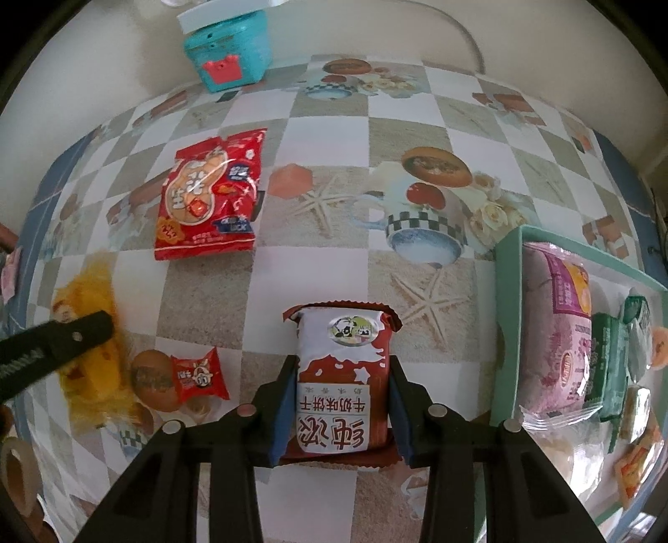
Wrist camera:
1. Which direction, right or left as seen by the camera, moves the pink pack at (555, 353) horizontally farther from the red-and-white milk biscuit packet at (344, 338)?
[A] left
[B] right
[B] right
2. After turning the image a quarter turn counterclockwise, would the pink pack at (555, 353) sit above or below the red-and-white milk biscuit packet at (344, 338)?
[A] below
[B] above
[B] above
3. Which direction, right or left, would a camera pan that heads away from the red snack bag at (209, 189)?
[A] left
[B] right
[B] right
